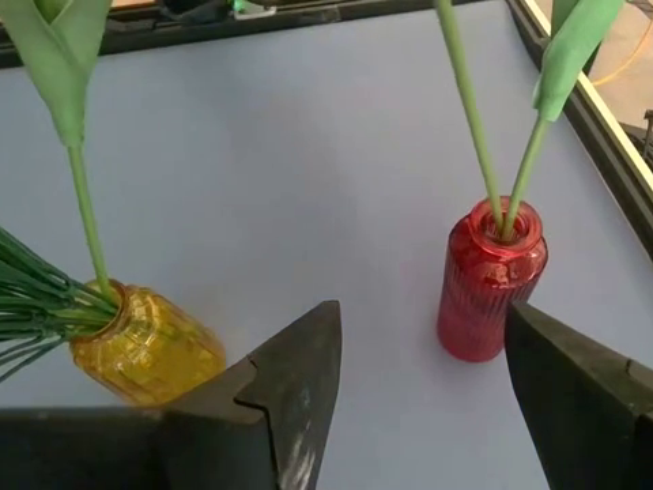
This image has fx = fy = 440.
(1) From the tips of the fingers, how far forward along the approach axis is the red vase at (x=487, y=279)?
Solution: roughly 4.2 inches
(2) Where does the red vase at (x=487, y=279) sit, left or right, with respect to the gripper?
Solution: right
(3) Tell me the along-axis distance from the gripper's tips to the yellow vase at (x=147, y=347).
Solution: roughly 4.1 inches
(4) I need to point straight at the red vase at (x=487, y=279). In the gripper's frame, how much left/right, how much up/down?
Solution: right: 1.7 inches and down: 1.5 inches
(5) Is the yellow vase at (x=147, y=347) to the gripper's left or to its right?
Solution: left
